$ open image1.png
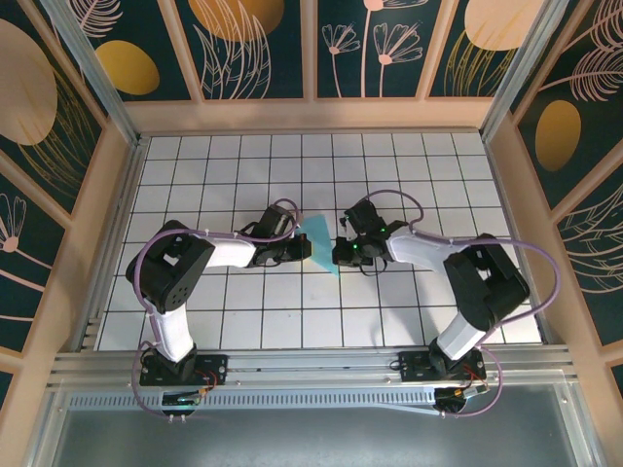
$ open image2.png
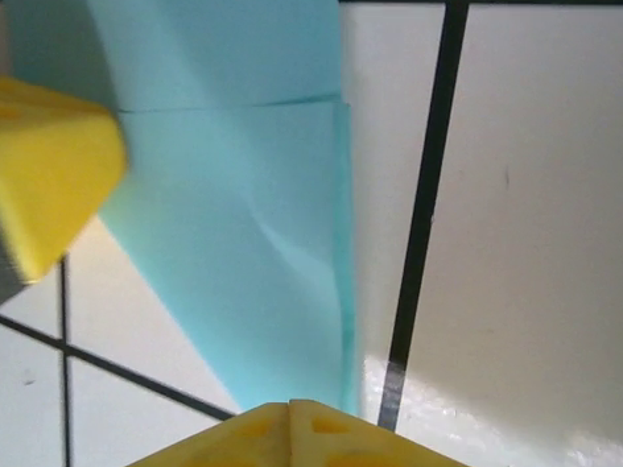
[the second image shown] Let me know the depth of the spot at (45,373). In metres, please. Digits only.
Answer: 0.161
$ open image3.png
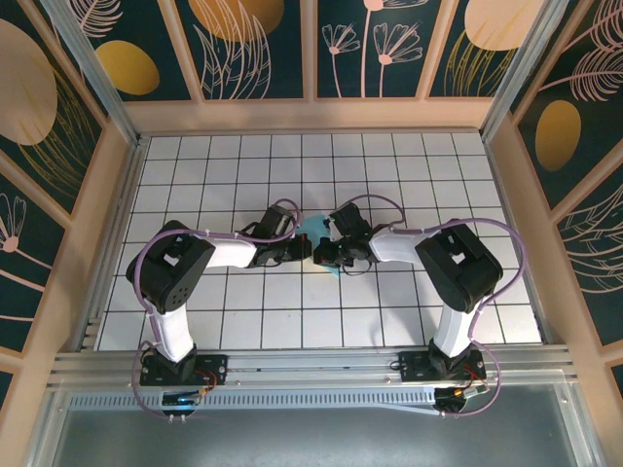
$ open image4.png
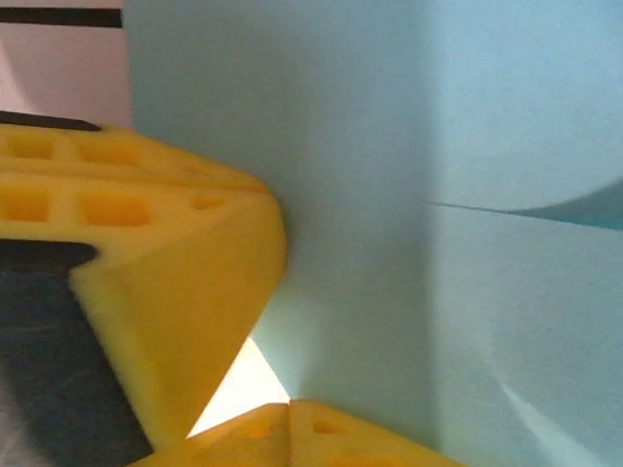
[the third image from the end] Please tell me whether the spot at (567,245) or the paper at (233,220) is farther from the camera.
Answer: paper at (233,220)
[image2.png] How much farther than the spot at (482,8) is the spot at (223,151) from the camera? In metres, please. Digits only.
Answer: 0.027
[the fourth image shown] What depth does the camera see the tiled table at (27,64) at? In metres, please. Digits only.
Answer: 0.131
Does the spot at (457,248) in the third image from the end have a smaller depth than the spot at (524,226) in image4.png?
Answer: nope
